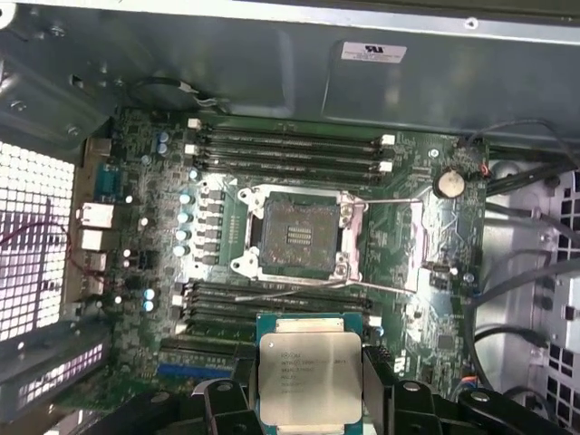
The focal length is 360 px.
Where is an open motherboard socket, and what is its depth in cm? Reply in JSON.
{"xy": [299, 236], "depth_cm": 28.1}
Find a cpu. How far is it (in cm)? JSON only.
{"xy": [308, 372], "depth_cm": 14.3}
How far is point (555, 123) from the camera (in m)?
0.242
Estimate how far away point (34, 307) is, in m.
0.225
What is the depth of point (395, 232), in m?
0.281
